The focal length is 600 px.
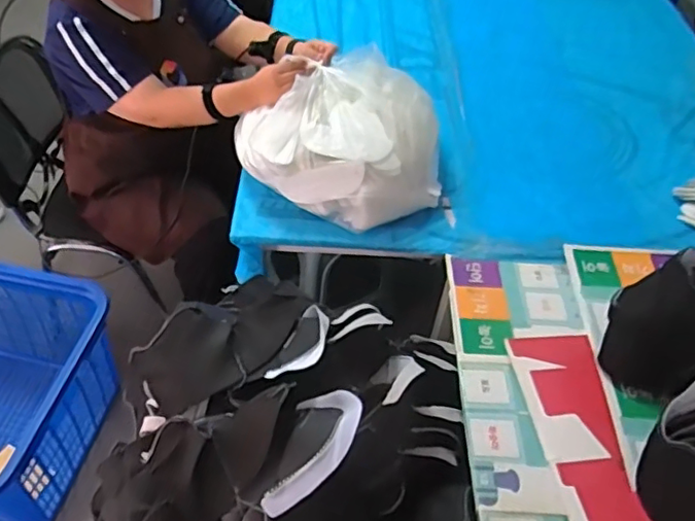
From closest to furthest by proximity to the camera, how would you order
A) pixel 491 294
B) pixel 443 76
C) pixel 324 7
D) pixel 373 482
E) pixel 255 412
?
1. pixel 255 412
2. pixel 373 482
3. pixel 491 294
4. pixel 443 76
5. pixel 324 7

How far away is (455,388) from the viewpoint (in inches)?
39.79

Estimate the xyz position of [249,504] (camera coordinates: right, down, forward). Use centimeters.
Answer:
(-11.9, 29.5, 72.1)

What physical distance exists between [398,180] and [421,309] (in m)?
0.744

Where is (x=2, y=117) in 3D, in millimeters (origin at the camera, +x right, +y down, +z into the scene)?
(-911, -377, 1524)

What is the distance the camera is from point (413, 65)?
159.7 centimetres

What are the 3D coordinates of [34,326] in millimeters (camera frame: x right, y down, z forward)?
(-896, 190, 1659)

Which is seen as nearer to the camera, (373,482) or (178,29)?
(373,482)

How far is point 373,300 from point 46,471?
1015mm

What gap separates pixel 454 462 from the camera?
956 millimetres

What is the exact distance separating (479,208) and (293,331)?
20.79 inches

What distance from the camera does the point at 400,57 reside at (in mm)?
1618

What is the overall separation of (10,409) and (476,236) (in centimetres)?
139.6

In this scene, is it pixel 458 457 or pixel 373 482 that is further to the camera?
pixel 458 457

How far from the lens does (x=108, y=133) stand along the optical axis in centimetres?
138.1

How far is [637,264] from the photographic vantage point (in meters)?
1.138

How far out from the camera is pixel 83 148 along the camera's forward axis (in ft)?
4.589

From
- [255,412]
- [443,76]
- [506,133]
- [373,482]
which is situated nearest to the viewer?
[255,412]

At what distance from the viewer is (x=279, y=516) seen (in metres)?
0.705

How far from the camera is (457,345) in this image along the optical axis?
103.3 centimetres

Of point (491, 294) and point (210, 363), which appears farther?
point (491, 294)

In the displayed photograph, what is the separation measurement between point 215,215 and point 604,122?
0.971 meters

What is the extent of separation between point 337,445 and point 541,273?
596 mm
